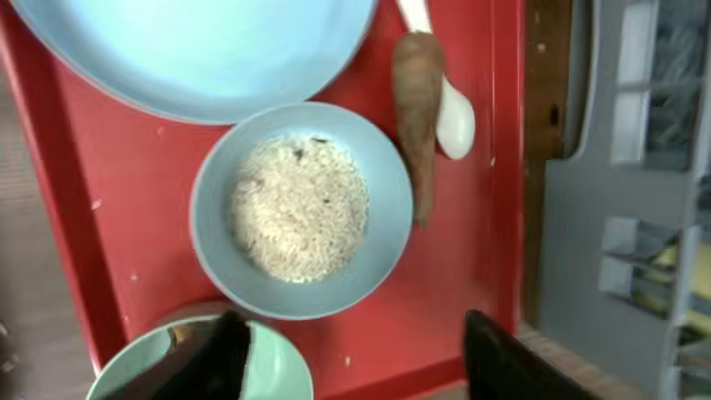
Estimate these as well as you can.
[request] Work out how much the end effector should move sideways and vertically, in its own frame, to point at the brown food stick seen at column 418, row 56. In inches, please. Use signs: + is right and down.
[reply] 1.4, -2.2
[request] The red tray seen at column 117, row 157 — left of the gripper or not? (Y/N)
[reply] Y
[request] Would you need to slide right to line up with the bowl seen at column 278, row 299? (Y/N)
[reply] N
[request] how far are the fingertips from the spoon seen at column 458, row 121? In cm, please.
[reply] 19.3
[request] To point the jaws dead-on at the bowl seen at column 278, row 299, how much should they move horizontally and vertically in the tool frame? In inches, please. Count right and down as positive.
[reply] -1.8, 2.8
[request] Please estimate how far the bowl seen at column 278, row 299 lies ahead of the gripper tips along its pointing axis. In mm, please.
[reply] 92
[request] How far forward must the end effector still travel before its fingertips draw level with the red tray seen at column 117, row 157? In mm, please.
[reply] 122
